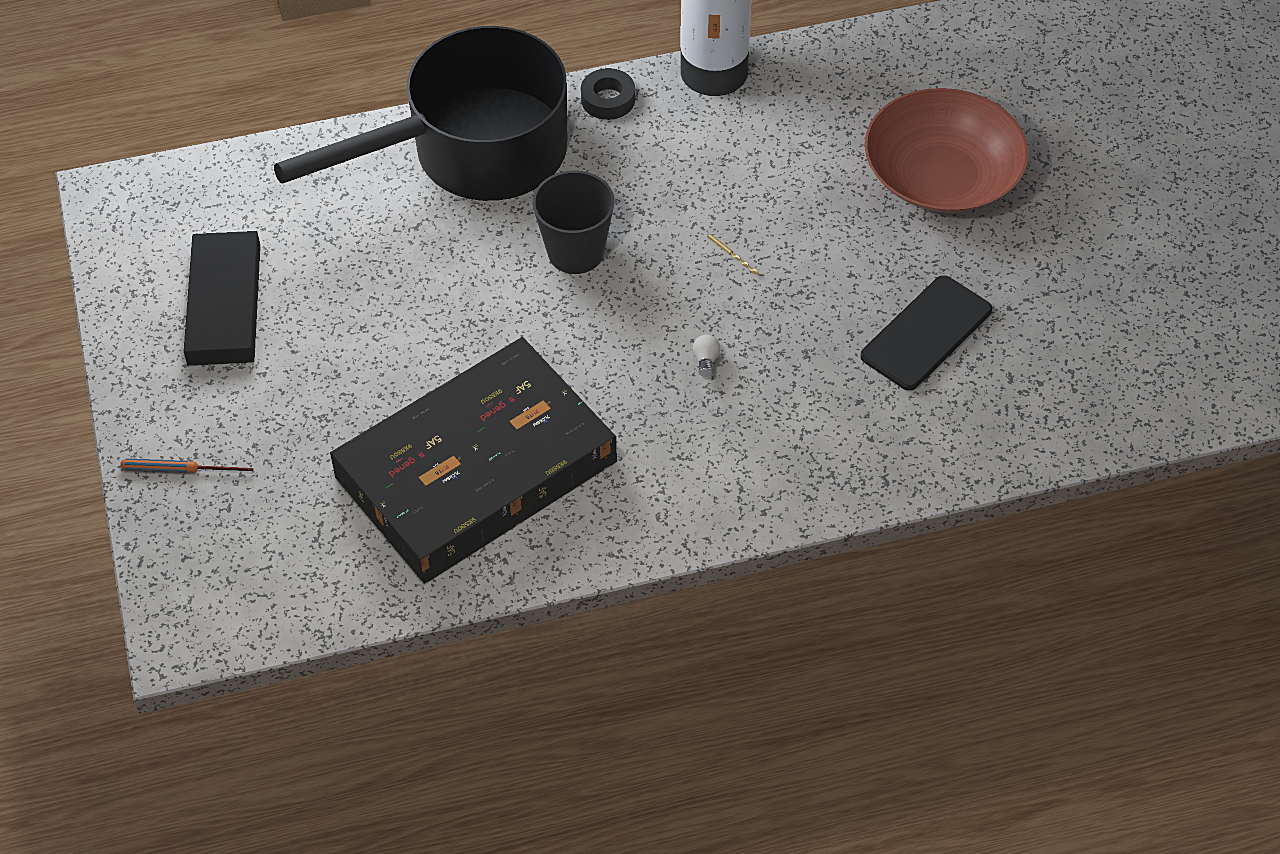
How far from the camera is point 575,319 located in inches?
90.79

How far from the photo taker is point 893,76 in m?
2.50

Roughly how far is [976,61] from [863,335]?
0.42 m

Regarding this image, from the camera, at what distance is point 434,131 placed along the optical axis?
2.33 m

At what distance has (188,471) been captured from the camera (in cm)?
219.2

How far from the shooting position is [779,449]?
2210 millimetres

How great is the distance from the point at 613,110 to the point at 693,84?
0.323 ft

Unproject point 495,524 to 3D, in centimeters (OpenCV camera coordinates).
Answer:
(-13.8, 9.3, 213.2)

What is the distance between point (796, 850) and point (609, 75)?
0.93 meters

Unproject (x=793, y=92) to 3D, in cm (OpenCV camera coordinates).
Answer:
(17.1, -37.2, 248.9)

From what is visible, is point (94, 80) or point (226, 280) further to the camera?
point (94, 80)

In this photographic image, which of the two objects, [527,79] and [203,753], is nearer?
[527,79]

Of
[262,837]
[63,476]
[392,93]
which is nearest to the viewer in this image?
[262,837]

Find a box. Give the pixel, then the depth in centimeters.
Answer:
(222, 298), 229.4 centimeters

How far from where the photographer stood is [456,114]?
2.47 meters

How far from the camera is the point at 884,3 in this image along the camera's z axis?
3.44 metres

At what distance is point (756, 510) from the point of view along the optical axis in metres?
2.17

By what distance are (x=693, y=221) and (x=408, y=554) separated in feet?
1.68
